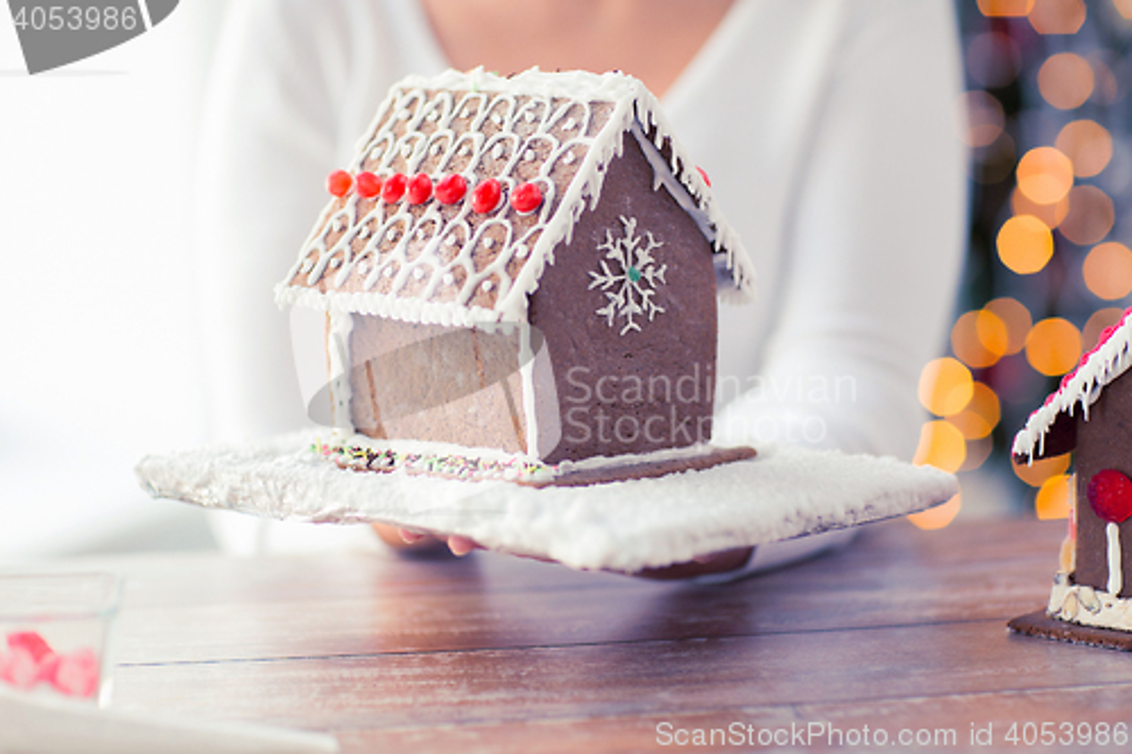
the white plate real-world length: 32.9 centimetres
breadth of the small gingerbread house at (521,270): 16.8 centimetres
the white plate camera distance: 56.6 centimetres
